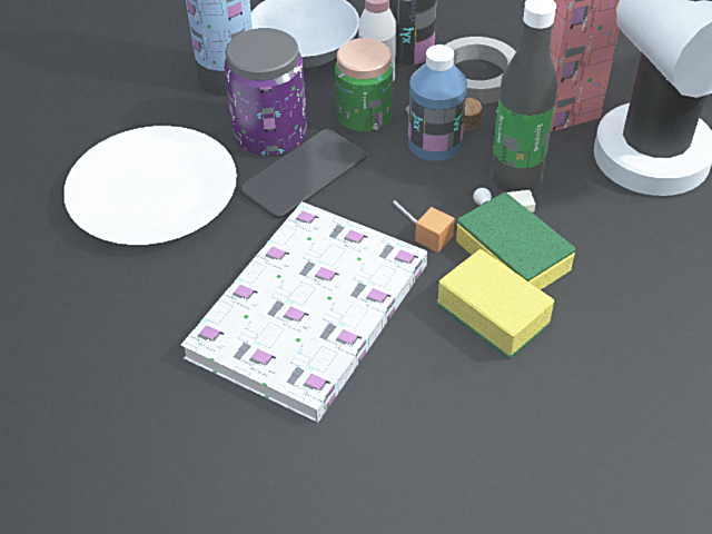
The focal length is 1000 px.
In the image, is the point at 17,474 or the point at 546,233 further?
the point at 546,233

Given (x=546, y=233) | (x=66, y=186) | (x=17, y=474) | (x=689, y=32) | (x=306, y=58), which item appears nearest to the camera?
(x=17, y=474)

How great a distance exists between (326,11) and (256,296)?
50.1 centimetres

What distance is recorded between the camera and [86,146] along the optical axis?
1.213 m

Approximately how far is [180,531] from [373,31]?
643mm

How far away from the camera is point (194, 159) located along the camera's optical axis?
118.2cm

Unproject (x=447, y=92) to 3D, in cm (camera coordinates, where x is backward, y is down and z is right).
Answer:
(-111.8, -19.4, 10.2)

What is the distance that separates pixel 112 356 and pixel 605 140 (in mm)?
599

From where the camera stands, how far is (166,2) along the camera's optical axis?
1.414 m

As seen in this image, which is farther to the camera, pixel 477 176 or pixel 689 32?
pixel 477 176

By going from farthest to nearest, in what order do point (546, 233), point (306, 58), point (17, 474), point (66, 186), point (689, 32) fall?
1. point (306, 58)
2. point (66, 186)
3. point (546, 233)
4. point (689, 32)
5. point (17, 474)

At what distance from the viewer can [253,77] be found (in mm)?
1108

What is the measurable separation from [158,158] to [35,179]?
14.5 cm

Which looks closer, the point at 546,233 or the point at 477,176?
the point at 546,233

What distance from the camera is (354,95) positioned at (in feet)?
3.856

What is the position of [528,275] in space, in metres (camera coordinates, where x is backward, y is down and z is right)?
(-1.019, 0.008, 0.176)

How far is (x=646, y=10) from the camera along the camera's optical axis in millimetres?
1026

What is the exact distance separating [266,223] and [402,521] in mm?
392

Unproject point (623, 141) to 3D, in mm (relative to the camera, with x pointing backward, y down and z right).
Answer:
(-1151, -144, 307)

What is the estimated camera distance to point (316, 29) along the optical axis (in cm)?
135.4

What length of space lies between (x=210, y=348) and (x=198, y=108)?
15.68 inches

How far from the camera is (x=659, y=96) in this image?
1.074m

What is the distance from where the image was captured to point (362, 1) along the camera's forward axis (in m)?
1.408
